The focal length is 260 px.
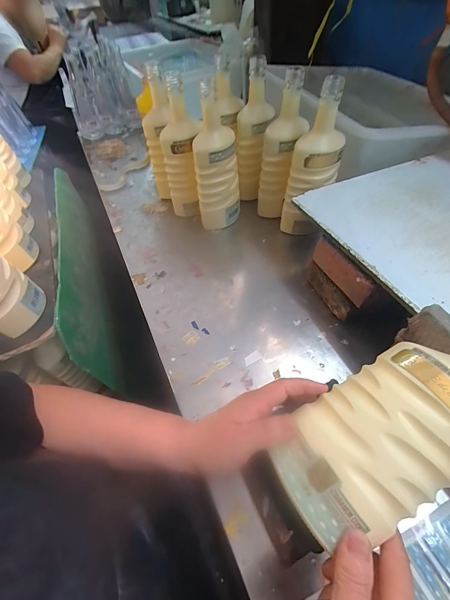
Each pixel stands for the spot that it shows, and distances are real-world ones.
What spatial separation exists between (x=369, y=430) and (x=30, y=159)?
1171 millimetres

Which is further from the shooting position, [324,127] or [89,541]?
[324,127]

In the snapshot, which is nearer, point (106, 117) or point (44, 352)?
point (44, 352)

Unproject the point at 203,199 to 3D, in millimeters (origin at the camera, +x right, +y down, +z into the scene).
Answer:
(-43, -206, 538)

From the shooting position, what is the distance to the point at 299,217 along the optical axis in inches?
20.92

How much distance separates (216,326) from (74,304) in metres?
0.30

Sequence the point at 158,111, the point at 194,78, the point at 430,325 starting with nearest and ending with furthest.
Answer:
the point at 430,325 < the point at 158,111 < the point at 194,78

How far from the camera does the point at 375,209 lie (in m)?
0.42

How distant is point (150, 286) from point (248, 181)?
0.32 metres

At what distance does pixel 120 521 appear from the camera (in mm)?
212

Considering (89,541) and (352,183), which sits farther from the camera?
(352,183)

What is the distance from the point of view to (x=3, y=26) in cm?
67.9

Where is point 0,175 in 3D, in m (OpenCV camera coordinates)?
(-0.450, -0.250, 0.528)

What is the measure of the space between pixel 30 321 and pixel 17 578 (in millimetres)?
356

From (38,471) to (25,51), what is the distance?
100.8 centimetres

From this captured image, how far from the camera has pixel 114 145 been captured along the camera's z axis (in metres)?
0.78

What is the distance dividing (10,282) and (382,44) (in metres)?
0.99

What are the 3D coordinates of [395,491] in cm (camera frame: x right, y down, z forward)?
(12.5, 14.0, 19.3)

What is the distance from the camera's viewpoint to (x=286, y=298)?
1.533 ft

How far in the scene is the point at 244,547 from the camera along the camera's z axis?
275 mm

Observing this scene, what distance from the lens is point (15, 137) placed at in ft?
2.83

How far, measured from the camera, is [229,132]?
465 mm

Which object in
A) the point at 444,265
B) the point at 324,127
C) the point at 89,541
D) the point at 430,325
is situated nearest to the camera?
the point at 89,541
